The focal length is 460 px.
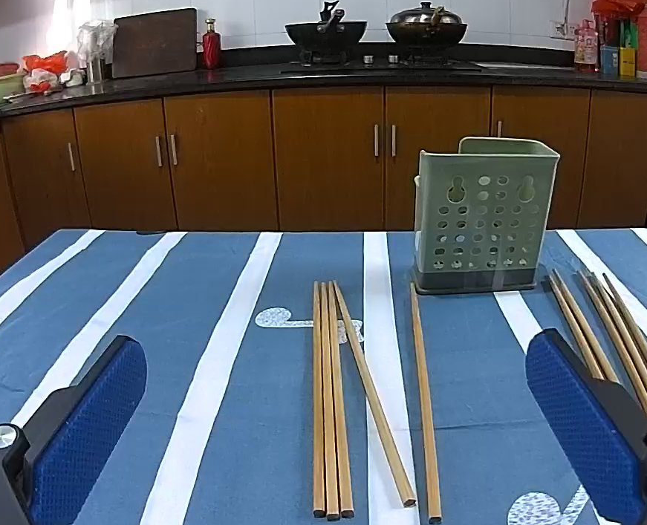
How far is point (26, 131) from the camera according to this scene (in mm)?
1453

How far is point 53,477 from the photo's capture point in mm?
69

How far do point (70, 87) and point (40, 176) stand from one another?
46.2 cm

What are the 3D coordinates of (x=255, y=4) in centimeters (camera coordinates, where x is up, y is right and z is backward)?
(111.5, -30.9, -176.3)

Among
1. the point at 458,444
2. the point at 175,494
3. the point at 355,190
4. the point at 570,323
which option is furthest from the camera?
the point at 355,190

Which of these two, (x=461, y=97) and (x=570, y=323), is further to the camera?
(x=461, y=97)

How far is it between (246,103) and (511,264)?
1211 mm

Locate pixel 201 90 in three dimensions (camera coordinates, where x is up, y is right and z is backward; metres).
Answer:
(0.559, -0.409, -1.406)

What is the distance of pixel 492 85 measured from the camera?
4.578 ft

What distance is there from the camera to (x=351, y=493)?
0.24 metres

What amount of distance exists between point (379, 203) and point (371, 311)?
47.40 inches

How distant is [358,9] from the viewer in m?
1.77

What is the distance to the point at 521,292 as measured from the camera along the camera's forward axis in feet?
1.43

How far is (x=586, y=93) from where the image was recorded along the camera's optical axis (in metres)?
1.39

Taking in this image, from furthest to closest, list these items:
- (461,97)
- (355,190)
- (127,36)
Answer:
(127,36)
(355,190)
(461,97)

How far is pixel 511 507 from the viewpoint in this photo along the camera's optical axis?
0.22 meters

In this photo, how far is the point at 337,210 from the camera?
1.60 metres

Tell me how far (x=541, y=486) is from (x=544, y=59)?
84.34 inches

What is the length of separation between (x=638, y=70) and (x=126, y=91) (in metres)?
2.14

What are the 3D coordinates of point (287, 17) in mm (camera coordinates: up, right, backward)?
(1059, -163, -1790)

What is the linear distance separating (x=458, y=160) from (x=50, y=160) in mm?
1647

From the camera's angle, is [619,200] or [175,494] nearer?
[175,494]

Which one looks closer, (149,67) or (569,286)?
(569,286)
